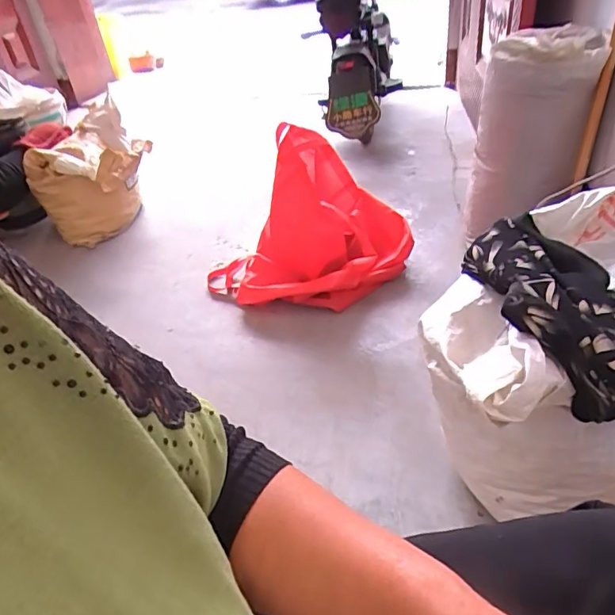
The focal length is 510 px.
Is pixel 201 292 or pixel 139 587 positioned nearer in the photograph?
pixel 139 587

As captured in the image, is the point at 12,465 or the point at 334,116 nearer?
the point at 12,465

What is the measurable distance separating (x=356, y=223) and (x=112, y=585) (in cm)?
117.4

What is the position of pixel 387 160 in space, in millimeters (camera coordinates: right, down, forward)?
(349, -638, 2203)

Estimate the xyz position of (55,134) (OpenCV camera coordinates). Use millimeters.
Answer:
(-967, -663, 1943)

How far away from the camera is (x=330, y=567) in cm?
26.3

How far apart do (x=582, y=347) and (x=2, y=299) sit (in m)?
0.567

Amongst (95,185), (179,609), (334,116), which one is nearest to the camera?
(179,609)

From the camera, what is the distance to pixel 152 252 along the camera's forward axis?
71.92 inches

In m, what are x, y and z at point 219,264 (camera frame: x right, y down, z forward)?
(-0.281, -0.139, 1.631)

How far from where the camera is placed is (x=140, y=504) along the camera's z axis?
20.5 centimetres

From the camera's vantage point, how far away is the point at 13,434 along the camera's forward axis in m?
0.171

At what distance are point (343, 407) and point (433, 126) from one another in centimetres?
170.8

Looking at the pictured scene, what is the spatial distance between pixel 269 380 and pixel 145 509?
1013 millimetres

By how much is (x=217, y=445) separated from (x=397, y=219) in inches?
51.54

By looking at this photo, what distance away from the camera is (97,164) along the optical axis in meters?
1.724

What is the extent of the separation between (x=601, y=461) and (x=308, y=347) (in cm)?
75.0

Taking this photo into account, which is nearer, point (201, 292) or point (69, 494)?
point (69, 494)

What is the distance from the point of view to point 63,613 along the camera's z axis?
16.3 centimetres

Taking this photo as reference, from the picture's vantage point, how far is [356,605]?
255 millimetres

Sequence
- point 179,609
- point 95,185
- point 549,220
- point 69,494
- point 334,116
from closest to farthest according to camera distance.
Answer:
point 69,494 < point 179,609 < point 549,220 < point 95,185 < point 334,116

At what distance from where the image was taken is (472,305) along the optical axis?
0.712m

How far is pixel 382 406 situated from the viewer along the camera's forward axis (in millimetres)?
1064
